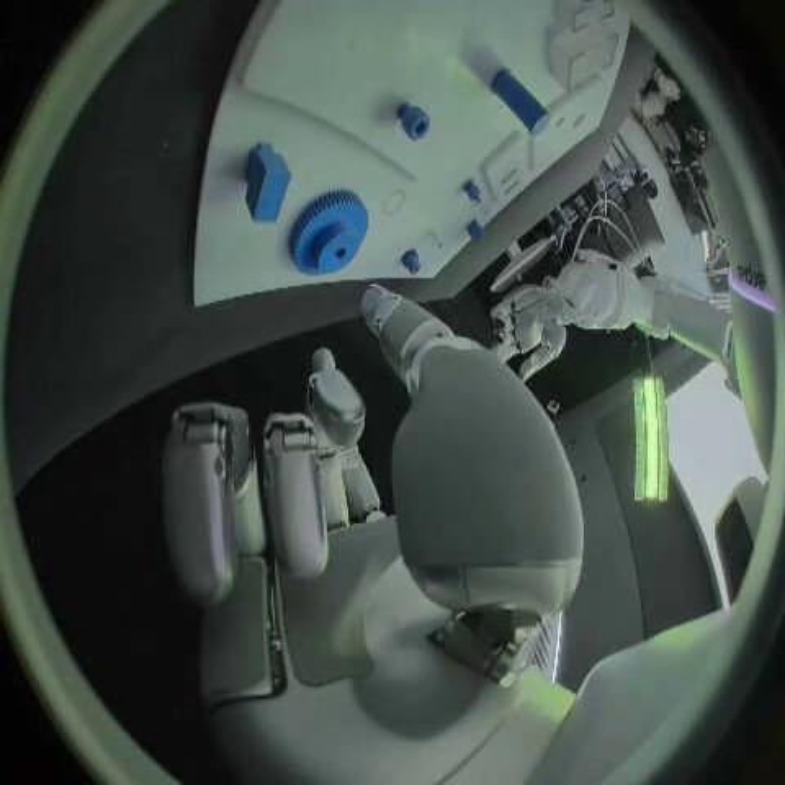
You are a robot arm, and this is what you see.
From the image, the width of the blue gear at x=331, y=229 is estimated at 5.8 centimetres.
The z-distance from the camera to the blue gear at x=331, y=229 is 13.1 centimetres.
